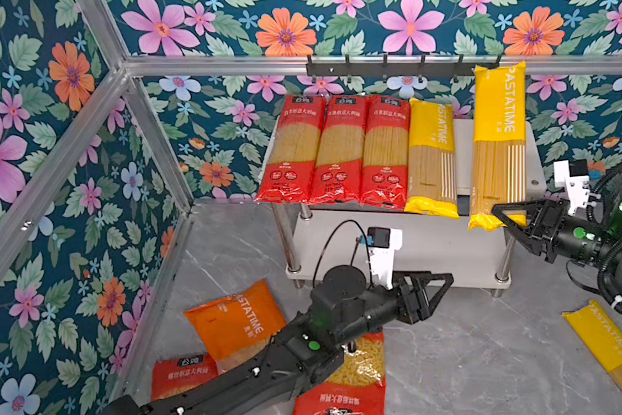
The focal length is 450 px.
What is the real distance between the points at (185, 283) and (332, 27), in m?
0.667
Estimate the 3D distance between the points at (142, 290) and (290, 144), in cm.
57.3
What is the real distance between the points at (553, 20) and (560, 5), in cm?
2.7
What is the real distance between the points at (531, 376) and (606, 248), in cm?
44.2
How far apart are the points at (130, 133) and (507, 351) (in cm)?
96.5
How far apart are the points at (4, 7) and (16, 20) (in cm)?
2.4
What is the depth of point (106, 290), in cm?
93.9
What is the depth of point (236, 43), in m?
0.924
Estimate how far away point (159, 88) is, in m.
1.006
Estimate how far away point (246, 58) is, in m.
0.953
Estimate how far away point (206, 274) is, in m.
1.088
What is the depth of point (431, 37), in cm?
91.9
